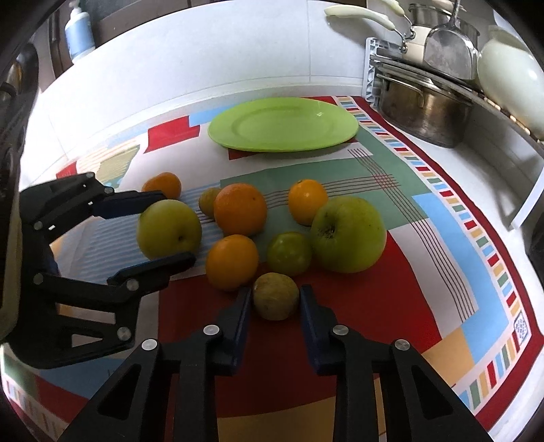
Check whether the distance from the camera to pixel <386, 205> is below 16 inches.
yes
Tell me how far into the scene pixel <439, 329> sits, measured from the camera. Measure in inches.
That's 4.0 inches.
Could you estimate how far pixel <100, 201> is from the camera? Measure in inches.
The depth is 4.2 inches.
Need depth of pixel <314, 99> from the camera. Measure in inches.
That's 13.6 inches.
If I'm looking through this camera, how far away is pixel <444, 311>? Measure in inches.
The camera is 4.3 inches from pixel <444, 311>.
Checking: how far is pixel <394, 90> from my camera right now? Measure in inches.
About 10.0 inches from the camera.
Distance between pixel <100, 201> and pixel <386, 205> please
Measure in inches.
Just about 9.3 inches.
